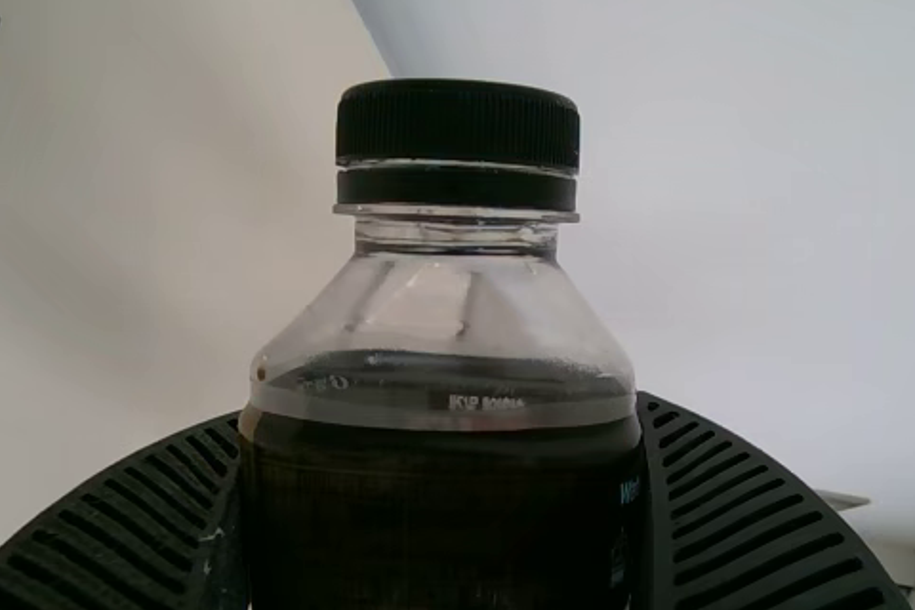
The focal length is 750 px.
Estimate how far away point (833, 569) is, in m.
0.087
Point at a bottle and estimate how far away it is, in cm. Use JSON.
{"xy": [441, 469], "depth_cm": 9.3}
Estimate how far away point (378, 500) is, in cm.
9.4
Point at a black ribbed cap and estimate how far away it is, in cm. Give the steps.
Location: (479, 124)
Endpoints: (456, 205), (460, 81)
Span in pixels = √((460 - 456)² + (205 - 81)²) = 124 px
Physical span ≈ 1.6 cm
Depth = focal length · physical span / span in pixels = 750 · 1.6 / 124 = 9.7 cm
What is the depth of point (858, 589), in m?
0.083
